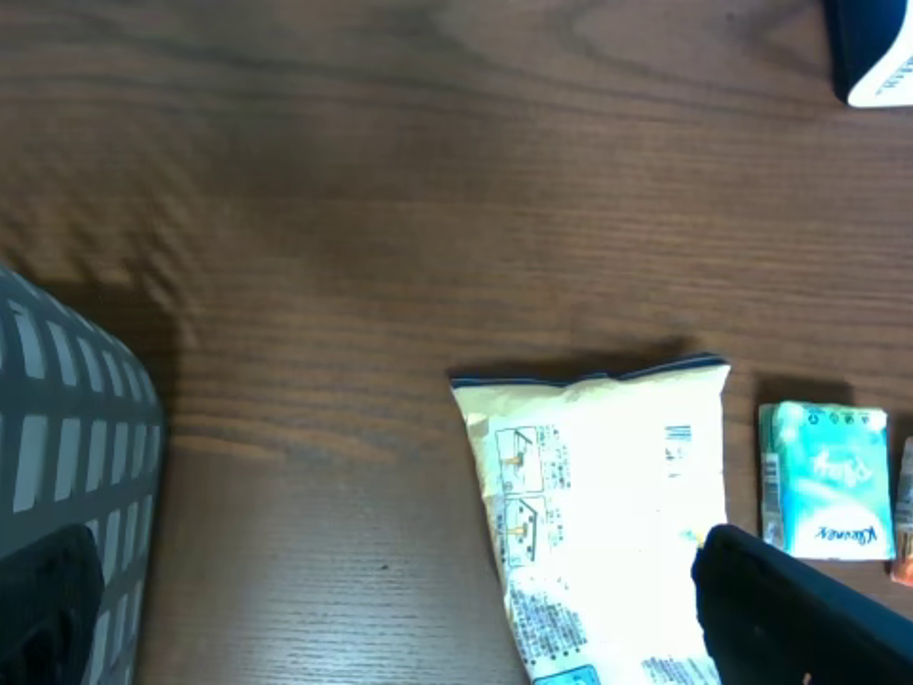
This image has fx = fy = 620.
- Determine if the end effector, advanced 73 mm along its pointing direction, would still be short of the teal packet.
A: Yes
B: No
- A
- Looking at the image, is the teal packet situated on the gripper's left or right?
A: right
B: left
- A
